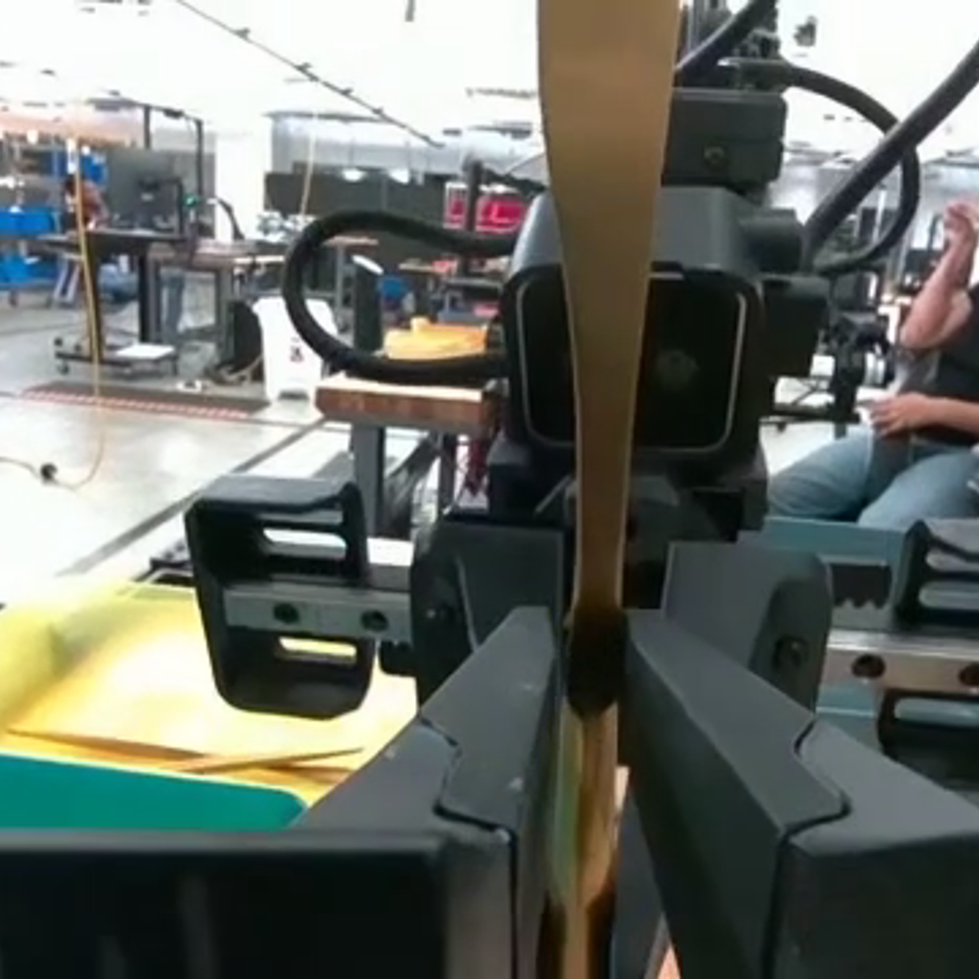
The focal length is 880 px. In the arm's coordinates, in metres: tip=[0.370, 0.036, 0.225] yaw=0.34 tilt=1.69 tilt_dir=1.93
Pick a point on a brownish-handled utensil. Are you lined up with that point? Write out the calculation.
Brownish-handled utensil: at (607, 273)
Where the gripper would land if it went straight down: (595, 650)
Error right in the picture ≈ -0.004 m
Error up in the picture ≈ -0.009 m, after correcting for the viewing angle (in raw pixels, the point is above the landing spot)
Picture right, in the arm's axes = (cos(yaw), sin(yaw)) = (cos(0.34), sin(0.34)) = (0.943, 0.333)
Picture up, in the arm's axes = (-sin(yaw), cos(yaw)) = (-0.333, 0.943)
Move = error right × picture right + error up × picture up = -0.004 × (0.943, 0.333) + (-0.009) × (-0.333, 0.943) = (-0.001, -0.010) m
Target = tip + move = (0.370, 0.036) + (-0.001, -0.010) = (0.369, 0.026) m
Length of the move = √((-0.001)² + (-0.010)²) = 0.010 m
Lined up (within 0.02 m)? 0.010 < 0.02, so yes
